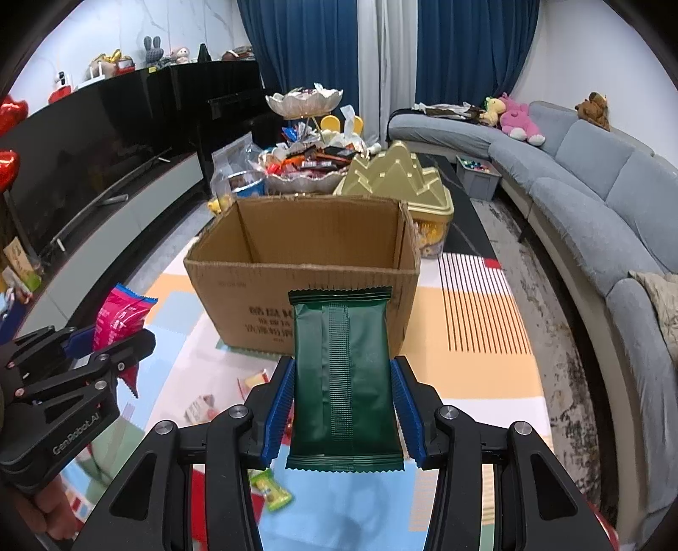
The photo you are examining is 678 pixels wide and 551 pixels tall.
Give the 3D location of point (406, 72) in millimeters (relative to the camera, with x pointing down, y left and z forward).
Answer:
(-2093, -603, 1781)

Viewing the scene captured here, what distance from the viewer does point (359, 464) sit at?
0.097 m

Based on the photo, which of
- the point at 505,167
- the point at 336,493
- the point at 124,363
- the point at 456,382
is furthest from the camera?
the point at 505,167

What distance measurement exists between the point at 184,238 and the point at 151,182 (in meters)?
0.410

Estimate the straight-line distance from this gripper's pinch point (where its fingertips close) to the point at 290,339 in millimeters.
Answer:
175

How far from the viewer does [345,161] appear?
52.0cm

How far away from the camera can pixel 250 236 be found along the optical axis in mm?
369

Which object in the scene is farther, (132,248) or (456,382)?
(132,248)

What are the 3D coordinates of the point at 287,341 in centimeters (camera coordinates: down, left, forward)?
(5.9, 6.5, 29.9)

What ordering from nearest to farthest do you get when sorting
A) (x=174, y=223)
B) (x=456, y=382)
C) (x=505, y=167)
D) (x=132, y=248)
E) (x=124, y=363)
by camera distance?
(x=124, y=363) → (x=456, y=382) → (x=132, y=248) → (x=505, y=167) → (x=174, y=223)

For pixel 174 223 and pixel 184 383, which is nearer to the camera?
pixel 184 383

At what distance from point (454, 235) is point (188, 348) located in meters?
0.547

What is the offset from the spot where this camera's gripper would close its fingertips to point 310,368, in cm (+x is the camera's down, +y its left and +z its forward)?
(-0.1, 1.6, -1.3)

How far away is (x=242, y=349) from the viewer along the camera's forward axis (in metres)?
0.338

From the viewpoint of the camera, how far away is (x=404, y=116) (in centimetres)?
164.7

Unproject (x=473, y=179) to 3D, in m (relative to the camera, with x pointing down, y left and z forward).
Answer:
(-0.726, -0.847, 1.425)

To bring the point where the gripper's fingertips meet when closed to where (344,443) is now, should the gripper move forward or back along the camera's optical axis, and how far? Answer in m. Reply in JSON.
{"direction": "back", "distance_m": 0.028}

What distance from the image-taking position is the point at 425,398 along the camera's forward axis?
82 millimetres

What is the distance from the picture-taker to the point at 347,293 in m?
0.133

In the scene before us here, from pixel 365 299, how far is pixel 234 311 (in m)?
0.188

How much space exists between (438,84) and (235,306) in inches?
106.94

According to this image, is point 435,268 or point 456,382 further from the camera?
point 435,268

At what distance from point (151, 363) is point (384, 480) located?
1.197ft

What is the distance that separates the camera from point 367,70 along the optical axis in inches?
70.70

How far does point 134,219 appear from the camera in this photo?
3.365ft

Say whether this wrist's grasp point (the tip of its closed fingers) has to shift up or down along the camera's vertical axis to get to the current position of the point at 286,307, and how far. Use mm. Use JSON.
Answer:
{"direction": "up", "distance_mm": 22}

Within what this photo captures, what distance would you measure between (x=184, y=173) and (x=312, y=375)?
1.768 m
